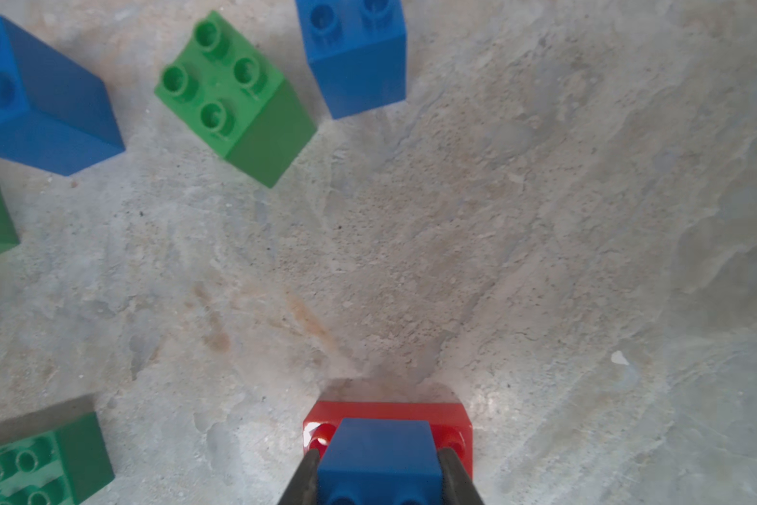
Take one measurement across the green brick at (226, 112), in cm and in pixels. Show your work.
Real span ≈ 3.0 cm
Edges: (202, 139), (272, 65)
Span in the image = √((272 − 202)² + (139 − 65)²) = 102 px
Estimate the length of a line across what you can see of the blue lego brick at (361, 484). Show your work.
Real span ≈ 2.8 cm
Edges: (317, 484), (441, 484)
Span in the image = 441 − 317 = 124 px
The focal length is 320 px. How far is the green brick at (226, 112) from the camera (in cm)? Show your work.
Depth = focal length × real span ÷ span in the image = 320 × 3.0 ÷ 102 = 9.4 cm
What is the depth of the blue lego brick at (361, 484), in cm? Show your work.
Depth = focal length × real span ÷ span in the image = 320 × 2.8 ÷ 124 = 7.2 cm
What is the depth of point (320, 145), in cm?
13.3
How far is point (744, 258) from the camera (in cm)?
12.5
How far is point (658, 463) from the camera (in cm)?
13.0
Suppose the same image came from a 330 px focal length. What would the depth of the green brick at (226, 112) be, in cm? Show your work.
Depth = focal length × real span ÷ span in the image = 330 × 3.0 ÷ 102 = 9.7 cm
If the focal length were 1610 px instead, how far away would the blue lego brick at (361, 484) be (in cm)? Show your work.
Depth = focal length × real span ÷ span in the image = 1610 × 2.8 ÷ 124 = 36.4 cm
